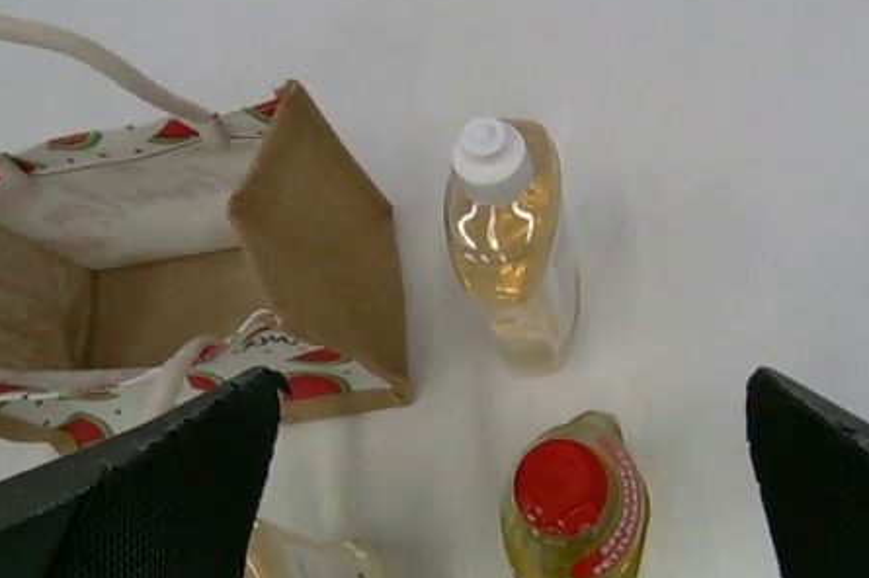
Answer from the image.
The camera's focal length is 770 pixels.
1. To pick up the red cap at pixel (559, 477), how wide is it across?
2.9 cm.
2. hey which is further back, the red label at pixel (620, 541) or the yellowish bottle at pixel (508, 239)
The yellowish bottle.
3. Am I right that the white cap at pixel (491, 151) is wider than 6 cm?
No.
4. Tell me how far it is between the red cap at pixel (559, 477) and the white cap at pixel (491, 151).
13.2 cm.
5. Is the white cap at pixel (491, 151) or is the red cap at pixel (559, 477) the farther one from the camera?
The white cap.
